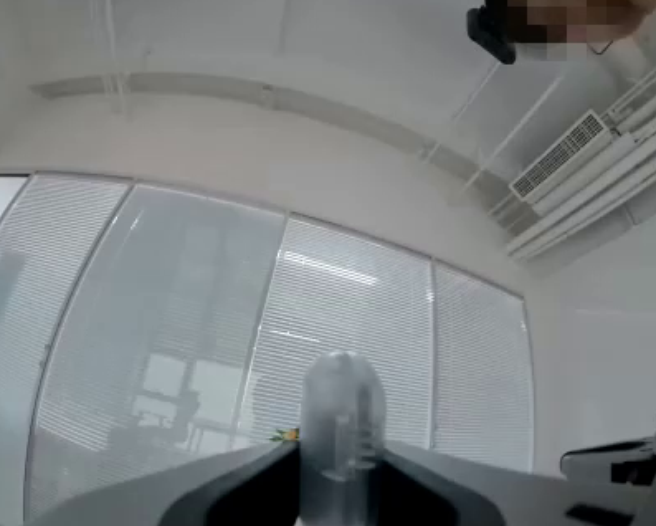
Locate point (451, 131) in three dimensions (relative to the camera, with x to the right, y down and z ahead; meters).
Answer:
(0.973, -1.088, 1.863)

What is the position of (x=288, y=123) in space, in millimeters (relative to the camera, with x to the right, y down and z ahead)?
(-312, -1150, 1980)

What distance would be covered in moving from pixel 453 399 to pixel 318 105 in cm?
233.3

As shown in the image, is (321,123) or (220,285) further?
(321,123)

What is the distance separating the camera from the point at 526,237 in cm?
194.2

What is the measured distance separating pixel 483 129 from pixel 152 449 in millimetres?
2905

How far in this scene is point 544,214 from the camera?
5.757 ft

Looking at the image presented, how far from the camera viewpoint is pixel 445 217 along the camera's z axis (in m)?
1.961

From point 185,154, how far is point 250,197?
60.4 centimetres

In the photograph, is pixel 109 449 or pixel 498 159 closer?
pixel 109 449

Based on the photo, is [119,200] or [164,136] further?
[164,136]

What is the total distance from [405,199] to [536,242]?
50.56 inches

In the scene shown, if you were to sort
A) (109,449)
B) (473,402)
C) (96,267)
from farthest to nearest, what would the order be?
(473,402) > (96,267) > (109,449)

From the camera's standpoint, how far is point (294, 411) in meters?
1.002

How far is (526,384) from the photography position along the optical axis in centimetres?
142.1

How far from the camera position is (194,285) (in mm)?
1172

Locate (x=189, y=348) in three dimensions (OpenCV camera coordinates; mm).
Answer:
(-650, 372, 1016)

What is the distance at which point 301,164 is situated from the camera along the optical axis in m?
1.767

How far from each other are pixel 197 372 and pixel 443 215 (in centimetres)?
202.7

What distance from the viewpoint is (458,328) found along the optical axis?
4.814ft

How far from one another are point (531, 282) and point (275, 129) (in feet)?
8.417

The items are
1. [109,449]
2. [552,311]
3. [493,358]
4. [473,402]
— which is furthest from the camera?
[552,311]

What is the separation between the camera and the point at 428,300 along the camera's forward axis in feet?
4.952
